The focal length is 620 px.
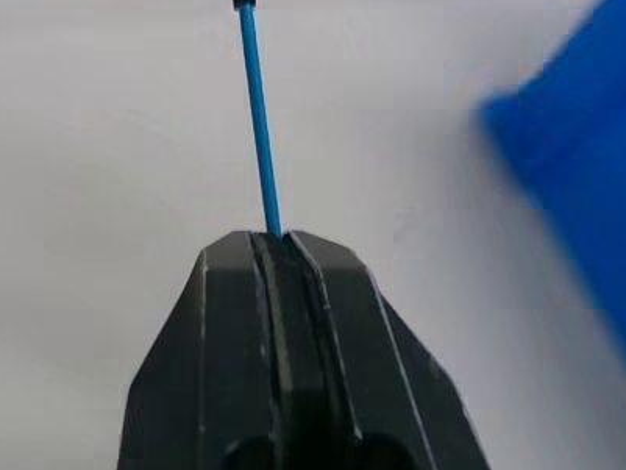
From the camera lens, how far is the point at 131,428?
0.06 m

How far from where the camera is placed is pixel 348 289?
0.07m

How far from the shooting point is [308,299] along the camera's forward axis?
2.77 inches

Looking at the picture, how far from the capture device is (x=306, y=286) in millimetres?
72

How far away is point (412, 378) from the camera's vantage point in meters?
0.06

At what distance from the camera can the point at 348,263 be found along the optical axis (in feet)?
0.24
